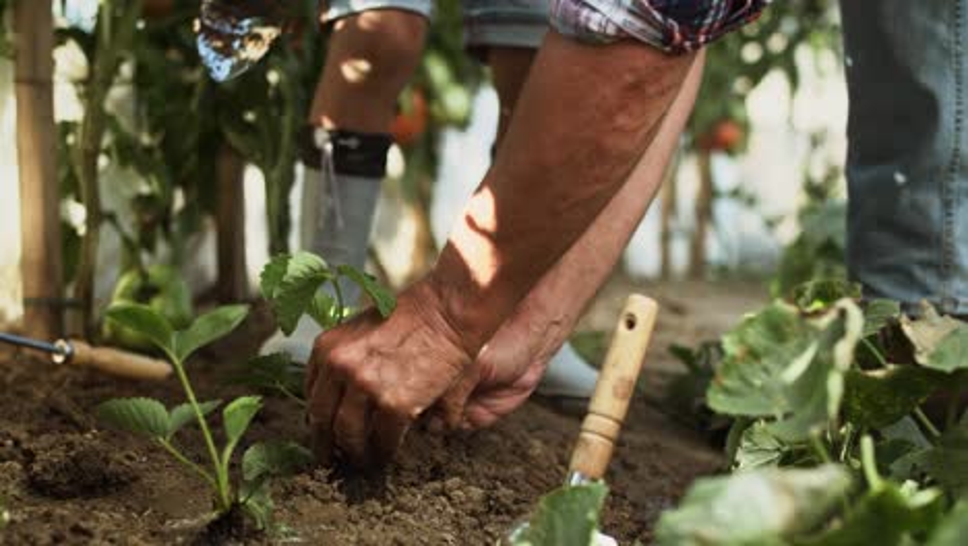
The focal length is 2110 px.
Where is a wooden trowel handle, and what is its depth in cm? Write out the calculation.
Pixel: (615, 387)
Opposite edges: (584, 476), (644, 296)
Apparent size = sqrt((644 - 584)^2 + (476 - 296)^2) = 190 px
True size ≈ 12.3 cm
Distance = focal length * true size / apparent size = 2110 * 12.3 / 190 = 136.6 cm
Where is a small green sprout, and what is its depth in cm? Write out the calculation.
Pixel: (199, 410)
Opposite edges: (129, 305), (271, 522)
Apparent size = sqrt((271 - 129)^2 + (522 - 305)^2) = 259 px
True size ≈ 16.4 cm
Distance = focal length * true size / apparent size = 2110 * 16.4 / 259 = 133.6 cm
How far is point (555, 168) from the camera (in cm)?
130.2
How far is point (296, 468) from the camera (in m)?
1.44
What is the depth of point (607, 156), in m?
1.31
